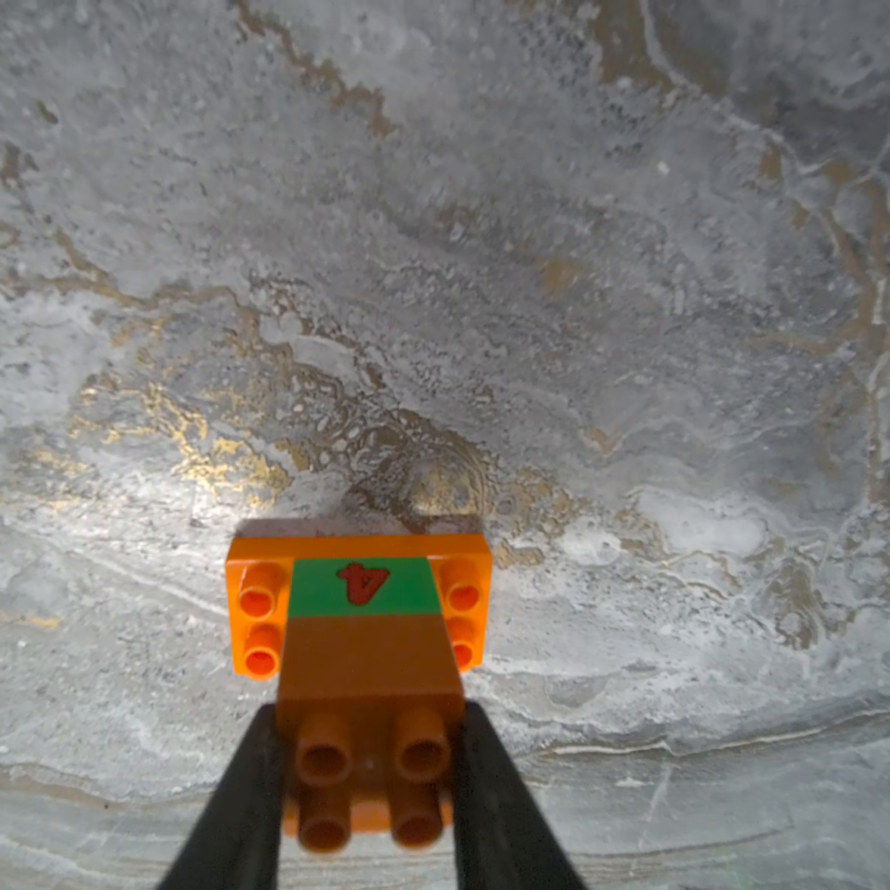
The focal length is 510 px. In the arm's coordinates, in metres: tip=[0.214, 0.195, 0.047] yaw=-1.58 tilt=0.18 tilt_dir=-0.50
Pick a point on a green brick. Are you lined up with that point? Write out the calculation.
Green brick: at (361, 585)
Spot straight below the gripper: (377, 734)
Error right in the picture ~ -0.002 m
Error up in the picture ~ 0.019 m
Picture right, in the arm's axes = (cos(yaw), sin(yaw)) = (cos(-1.58), sin(-1.58)) = (-0.009, -1.000)
Picture up, in the arm's axes = (-sin(yaw), cos(yaw)) = (1.000, -0.009)
Move = error right * picture right + error up * picture up = -0.002 * (-0.009, -1.000) + 0.019 * (1.000, -0.009) = (0.019, 0.002) m
Target = tip + move = (0.214, 0.195) + (0.019, 0.002) = (0.233, 0.197) m
Distance to move = sqrt(0.019**2 + 0.002**2) = 0.019 m
Lined up (within 0.02 m)? 0.019 < 0.02, so yes
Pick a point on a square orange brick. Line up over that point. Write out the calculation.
Square orange brick: at (365, 685)
Spot straight below the gripper: (377, 734)
Error right in the picture ~ -0.002 m
Error up in the picture ~ 0.017 m
Picture right, in the arm's axes = (cos(yaw), sin(yaw)) = (cos(-1.58), sin(-1.58)) = (-0.009, -1.000)
Picture up, in the arm's axes = (-sin(yaw), cos(yaw)) = (1.000, -0.009)
Move = error right * picture right + error up * picture up = -0.002 * (-0.009, -1.000) + 0.017 * (1.000, -0.009) = (0.017, 0.002) m
Target = tip + move = (0.214, 0.195) + (0.017, 0.002) = (0.231, 0.197) m
Distance to move = sqrt(0.017**2 + 0.002**2) = 0.017 m
Lined up to begin with (within 0.02 m)? 0.017 < 0.02, so yes
